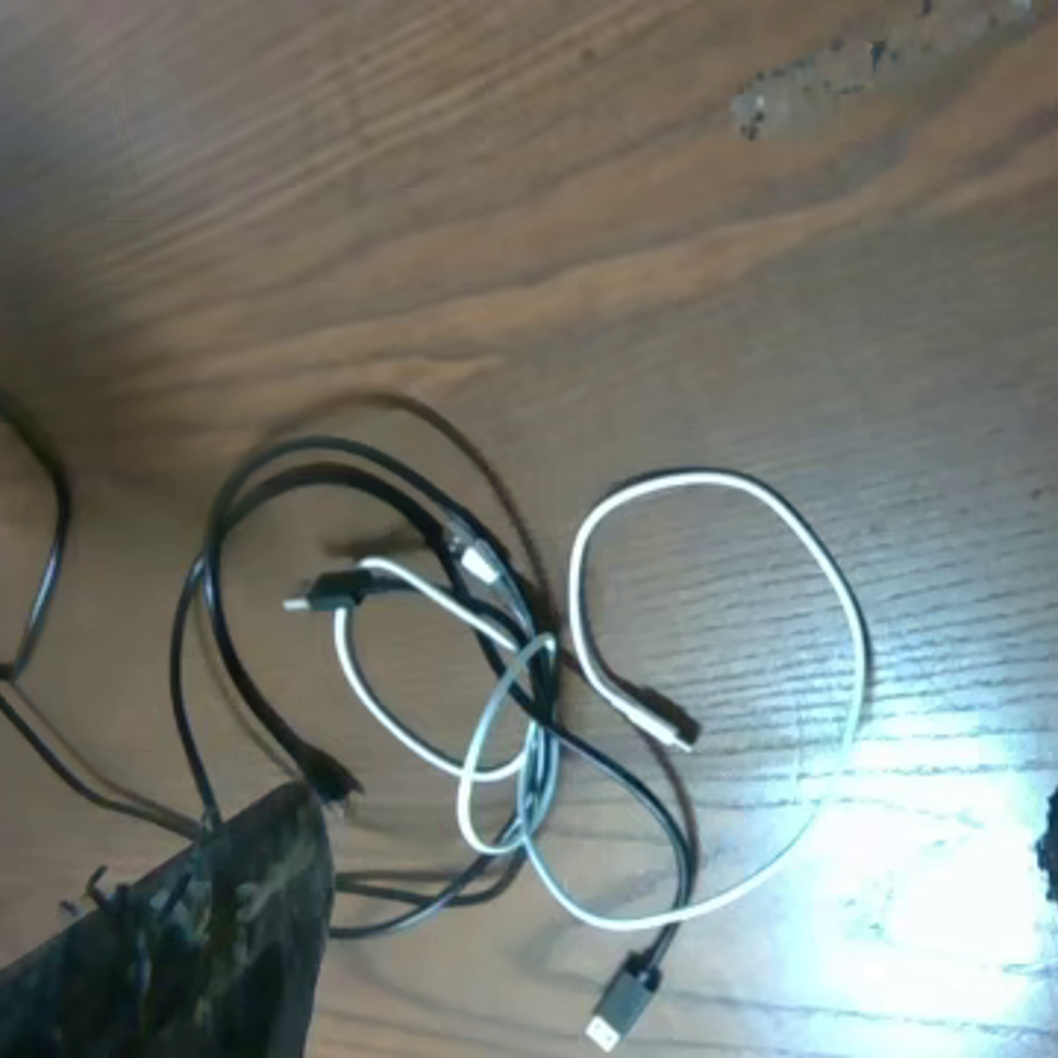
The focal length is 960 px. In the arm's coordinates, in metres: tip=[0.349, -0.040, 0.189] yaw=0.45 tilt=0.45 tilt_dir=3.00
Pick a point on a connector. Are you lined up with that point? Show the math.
Connector: at (636, 983)
Going straight down, the gripper lands at: (926, 529)
Gap right in the image ≈ -0.096 m
Gap up in the image ≈ -0.178 m
Image right, in the arm's axes = (cos(yaw), sin(yaw)) = (cos(0.45), sin(0.45)) = (0.900, 0.435)
Image up, in the arm's axes = (-sin(yaw), cos(yaw)) = (-0.435, 0.900)
Move = gap right * image right + gap up * image up = -0.096 * (0.900, 0.435) + (-0.178) * (-0.435, 0.900) = (-0.009, -0.202) m
Target = tip + move = (0.349, -0.040) + (-0.009, -0.202) = (0.340, -0.242) m
Distance to move = sqrt((-0.009)^2 + (-0.202)^2) = 0.202 m
Lined up (within 0.02 m)? 0.202 >= 0.02, so no
